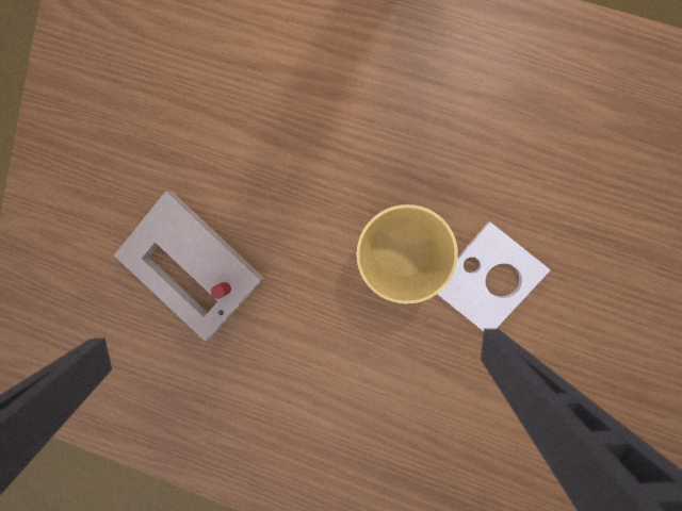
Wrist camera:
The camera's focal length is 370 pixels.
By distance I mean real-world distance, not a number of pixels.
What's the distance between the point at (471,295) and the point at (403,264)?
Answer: 98mm.
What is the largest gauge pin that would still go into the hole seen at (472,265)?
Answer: 22mm.
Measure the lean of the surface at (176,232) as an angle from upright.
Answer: 90°.
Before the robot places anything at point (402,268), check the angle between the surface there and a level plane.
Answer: 0°.
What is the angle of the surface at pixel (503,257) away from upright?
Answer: 90°.
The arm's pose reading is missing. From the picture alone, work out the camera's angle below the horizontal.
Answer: 81°.
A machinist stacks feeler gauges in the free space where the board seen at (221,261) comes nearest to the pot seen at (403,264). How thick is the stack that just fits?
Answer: 151mm.
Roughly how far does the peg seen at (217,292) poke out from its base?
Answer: 23mm.
